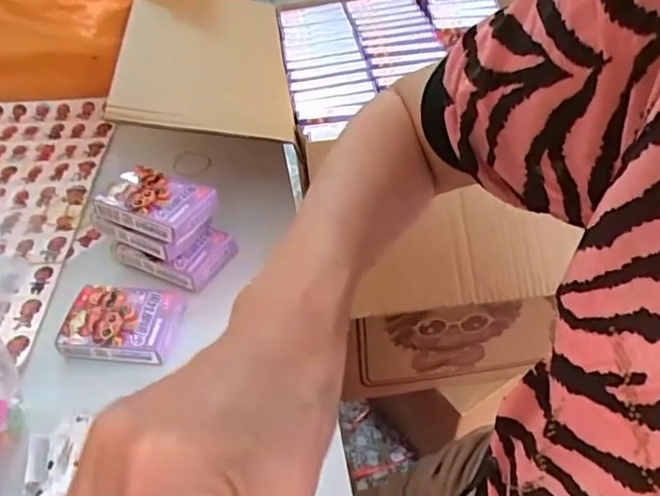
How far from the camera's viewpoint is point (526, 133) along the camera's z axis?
283 millimetres

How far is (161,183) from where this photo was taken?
545 mm

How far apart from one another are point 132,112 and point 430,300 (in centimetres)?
31.7

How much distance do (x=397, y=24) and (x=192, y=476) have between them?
72.2 cm

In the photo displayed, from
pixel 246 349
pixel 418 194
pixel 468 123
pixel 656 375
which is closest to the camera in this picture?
pixel 246 349

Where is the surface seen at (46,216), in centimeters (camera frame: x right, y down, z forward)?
(-30.3, -3.4, 61.6)

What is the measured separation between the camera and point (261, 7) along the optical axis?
79.7cm

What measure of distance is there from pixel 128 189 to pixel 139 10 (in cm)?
21.8

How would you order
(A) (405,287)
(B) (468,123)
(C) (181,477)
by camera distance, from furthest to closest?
(A) (405,287), (B) (468,123), (C) (181,477)

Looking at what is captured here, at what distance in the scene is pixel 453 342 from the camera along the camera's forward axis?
0.83 meters

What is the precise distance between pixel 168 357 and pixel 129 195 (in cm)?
15.3

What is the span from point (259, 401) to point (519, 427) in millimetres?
248

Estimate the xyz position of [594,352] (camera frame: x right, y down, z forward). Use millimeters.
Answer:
(113, 45, 246)

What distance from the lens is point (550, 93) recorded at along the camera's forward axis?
260 mm

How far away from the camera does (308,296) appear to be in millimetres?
219

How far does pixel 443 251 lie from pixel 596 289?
0.744 feet

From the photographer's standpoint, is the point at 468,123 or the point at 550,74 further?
the point at 468,123

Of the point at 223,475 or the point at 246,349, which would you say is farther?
the point at 246,349

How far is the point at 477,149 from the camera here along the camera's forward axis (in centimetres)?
30.8

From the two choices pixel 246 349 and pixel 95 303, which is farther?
pixel 95 303

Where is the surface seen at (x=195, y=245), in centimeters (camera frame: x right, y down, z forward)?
(-12.9, -0.2, 55.1)

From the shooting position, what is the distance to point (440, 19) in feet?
2.55

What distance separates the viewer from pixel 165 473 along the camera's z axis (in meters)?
0.15
